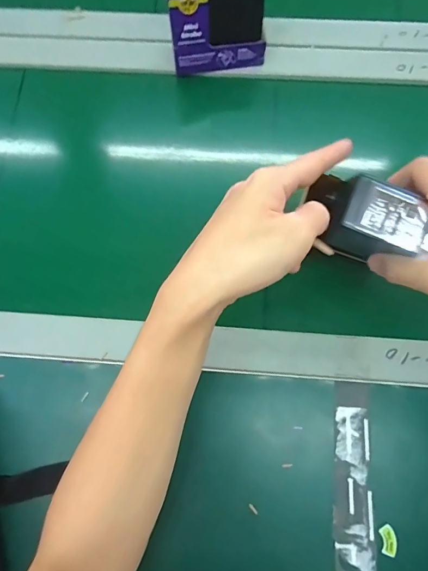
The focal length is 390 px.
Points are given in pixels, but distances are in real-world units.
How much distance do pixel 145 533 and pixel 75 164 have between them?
1.123m

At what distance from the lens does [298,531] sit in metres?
0.327

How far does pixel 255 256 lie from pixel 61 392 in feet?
0.835

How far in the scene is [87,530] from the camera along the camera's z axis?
0.251 m

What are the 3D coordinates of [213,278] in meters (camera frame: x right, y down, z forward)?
(0.000, -0.004, 0.232)

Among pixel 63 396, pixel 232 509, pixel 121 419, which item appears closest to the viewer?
pixel 121 419

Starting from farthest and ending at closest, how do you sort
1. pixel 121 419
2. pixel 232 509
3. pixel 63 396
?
pixel 63 396, pixel 232 509, pixel 121 419

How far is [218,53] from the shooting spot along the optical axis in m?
0.437

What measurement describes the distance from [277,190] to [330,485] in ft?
0.847

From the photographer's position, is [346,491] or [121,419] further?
[346,491]

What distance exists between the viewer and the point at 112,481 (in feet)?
0.827

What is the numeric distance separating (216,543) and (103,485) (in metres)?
0.137

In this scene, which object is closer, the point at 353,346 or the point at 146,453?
the point at 146,453

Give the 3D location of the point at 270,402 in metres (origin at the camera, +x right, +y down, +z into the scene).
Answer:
(0.052, 0.109, 0.359)

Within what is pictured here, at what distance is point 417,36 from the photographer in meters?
0.472

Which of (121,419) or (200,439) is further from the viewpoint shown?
(200,439)

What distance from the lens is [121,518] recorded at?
25.7 cm

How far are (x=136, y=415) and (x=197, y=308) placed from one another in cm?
8.5

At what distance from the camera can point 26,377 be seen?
0.367m

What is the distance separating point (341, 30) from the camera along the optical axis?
1.541 feet

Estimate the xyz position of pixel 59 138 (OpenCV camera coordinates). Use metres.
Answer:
(-0.456, -0.429, 1.134)

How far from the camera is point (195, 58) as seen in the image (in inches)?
17.33

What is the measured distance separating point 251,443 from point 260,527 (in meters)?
0.067
